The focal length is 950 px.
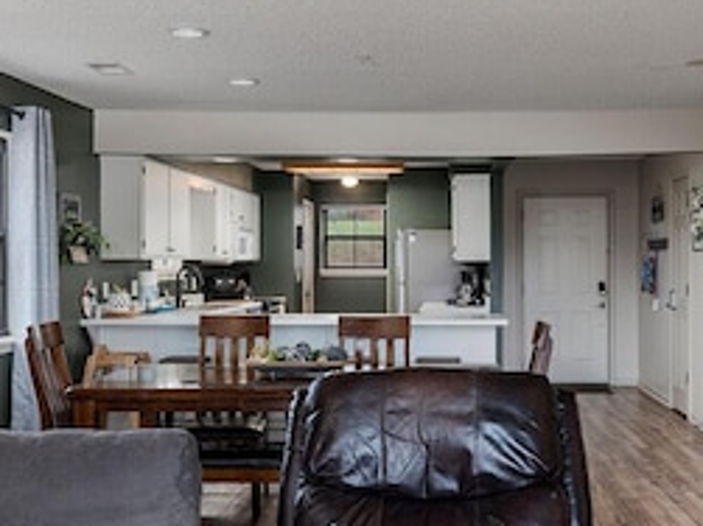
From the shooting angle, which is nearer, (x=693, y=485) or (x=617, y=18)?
(x=617, y=18)

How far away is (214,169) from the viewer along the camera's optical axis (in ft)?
29.0

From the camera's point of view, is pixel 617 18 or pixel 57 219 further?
pixel 57 219

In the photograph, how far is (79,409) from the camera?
4560 mm

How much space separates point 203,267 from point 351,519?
6.86m

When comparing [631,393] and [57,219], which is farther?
[631,393]

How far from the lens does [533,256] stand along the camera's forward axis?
9.71m

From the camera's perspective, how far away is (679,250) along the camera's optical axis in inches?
315

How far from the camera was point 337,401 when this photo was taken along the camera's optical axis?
2798mm

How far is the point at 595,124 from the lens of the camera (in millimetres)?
6827

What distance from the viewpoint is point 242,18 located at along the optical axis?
14.3 feet

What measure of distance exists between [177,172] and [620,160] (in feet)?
14.6

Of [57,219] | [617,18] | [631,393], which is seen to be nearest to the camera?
[617,18]

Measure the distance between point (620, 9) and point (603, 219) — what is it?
5732 millimetres

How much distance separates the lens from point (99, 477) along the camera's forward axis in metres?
2.65

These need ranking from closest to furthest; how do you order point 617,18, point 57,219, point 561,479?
1. point 561,479
2. point 617,18
3. point 57,219

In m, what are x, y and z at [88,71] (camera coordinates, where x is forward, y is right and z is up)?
(5.68, -1.52, 1.12)

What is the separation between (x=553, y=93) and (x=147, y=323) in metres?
3.16

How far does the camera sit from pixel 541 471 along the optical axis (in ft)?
8.78

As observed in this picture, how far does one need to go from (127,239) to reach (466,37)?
11.2 feet

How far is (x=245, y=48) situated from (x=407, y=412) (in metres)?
2.80

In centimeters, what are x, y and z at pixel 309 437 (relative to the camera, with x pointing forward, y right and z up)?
(277, -12, -51)

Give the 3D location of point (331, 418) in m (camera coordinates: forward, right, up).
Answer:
(2.78, -0.05, -0.46)
